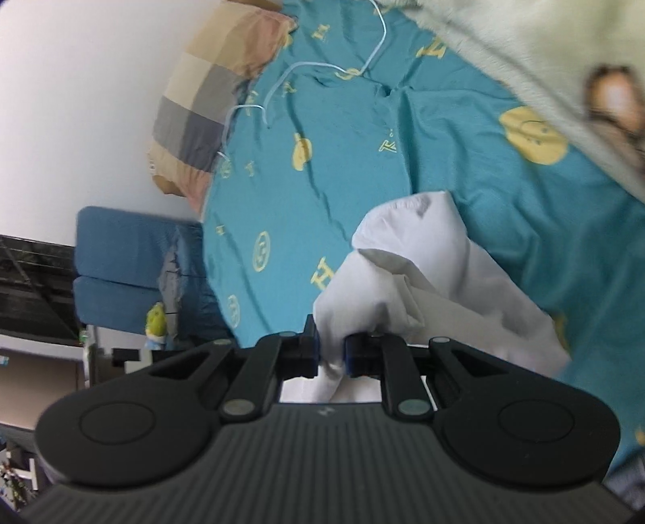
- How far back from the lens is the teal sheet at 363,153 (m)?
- 0.380 metres.
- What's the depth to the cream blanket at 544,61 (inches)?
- 4.5 inches.
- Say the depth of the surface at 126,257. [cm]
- 120.0 centimetres.
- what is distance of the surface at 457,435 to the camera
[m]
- 0.045 metres.
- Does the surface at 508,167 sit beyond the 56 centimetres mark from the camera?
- No.
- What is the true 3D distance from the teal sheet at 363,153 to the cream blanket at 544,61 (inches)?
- 10.9 inches.
